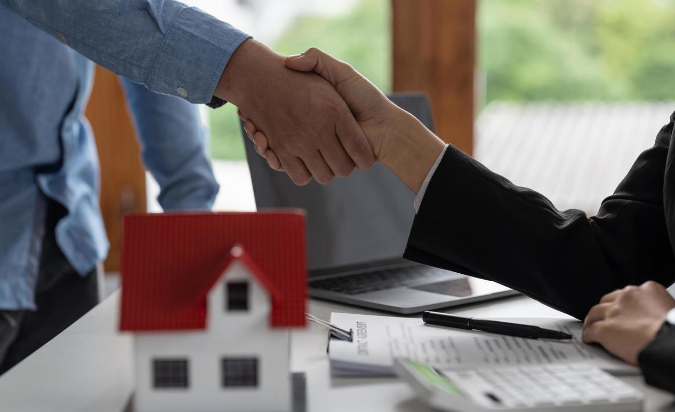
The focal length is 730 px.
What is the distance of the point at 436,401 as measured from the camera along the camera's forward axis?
23.5 inches

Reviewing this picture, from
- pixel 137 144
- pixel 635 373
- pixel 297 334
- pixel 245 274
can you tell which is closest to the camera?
pixel 245 274

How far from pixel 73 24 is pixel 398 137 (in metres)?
0.48

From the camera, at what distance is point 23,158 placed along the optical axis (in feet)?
3.88

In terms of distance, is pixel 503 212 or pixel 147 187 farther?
pixel 147 187

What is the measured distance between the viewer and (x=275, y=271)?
0.60 meters

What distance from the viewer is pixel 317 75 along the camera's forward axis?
43.6 inches

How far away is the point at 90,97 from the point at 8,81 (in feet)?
3.97

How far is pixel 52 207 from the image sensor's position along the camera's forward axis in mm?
1292

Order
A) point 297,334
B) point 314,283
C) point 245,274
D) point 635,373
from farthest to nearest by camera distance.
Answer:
point 314,283 > point 297,334 > point 635,373 > point 245,274

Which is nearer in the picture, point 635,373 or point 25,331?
point 635,373

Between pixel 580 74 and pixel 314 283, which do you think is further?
pixel 580 74

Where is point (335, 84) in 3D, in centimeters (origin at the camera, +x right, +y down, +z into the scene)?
(0, -19, 112)

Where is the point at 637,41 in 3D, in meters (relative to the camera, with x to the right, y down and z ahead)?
(1.04, -0.57, 2.49)

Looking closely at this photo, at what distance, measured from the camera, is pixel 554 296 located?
92cm

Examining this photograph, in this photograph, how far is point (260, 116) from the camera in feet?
3.57

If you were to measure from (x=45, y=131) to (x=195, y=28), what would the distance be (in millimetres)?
404

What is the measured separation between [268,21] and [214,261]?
1971 mm

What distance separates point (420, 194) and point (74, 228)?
2.27 feet

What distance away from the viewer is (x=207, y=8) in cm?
243

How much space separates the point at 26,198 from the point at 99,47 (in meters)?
0.34

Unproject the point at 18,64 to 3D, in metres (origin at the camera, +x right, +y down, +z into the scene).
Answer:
(-0.52, -0.23, 1.18)

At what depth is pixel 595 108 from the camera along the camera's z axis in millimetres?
2590
